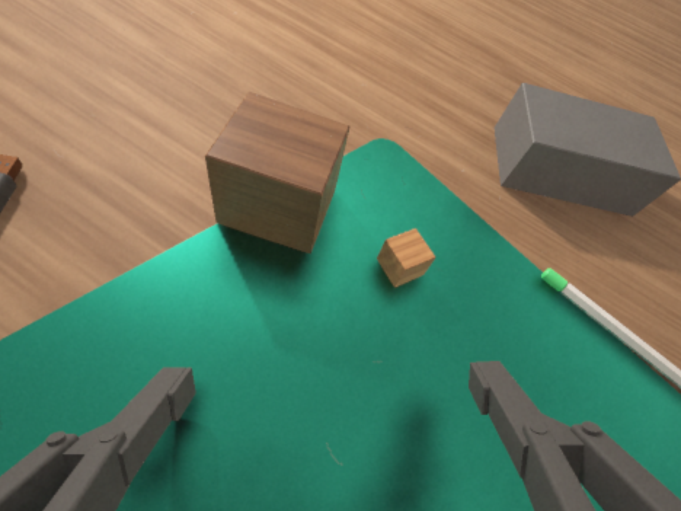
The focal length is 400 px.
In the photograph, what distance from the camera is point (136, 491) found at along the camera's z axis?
14.5 cm

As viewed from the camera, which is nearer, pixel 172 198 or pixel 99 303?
pixel 99 303

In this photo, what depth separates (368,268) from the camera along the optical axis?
21.2 cm

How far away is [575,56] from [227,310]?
1.300 feet

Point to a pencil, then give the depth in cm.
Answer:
(651, 355), 20.5 cm

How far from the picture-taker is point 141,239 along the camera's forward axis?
0.200 m

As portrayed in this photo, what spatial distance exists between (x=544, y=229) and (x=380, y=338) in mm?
138

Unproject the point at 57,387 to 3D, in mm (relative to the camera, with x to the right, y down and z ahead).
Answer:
(-111, 52, 159)

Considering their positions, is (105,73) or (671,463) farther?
(105,73)

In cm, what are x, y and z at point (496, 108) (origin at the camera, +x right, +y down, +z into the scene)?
(12.2, -11.4, 30.9)

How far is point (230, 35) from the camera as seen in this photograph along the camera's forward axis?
11.70 inches

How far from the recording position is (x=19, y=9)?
272 mm

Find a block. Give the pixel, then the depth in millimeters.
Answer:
(405, 256), 196 millimeters

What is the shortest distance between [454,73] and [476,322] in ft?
0.716

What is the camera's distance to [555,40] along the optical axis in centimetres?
38.3

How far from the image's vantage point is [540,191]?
0.262m

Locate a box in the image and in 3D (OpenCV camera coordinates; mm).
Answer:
(582, 152), at (145, -61, 234)

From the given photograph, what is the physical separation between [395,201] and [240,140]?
3.95 inches

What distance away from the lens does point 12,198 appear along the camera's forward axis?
0.655 ft
